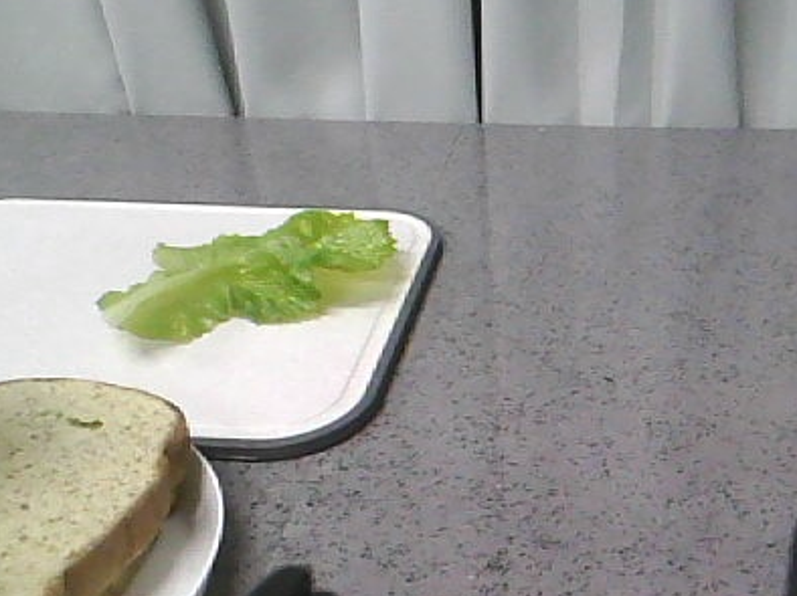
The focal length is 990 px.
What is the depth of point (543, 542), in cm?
38.1
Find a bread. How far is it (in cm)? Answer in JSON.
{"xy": [49, 477], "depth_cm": 35.2}
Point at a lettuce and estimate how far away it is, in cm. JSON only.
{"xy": [266, 279], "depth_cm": 51.7}
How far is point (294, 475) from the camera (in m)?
0.416
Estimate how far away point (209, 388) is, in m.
0.461
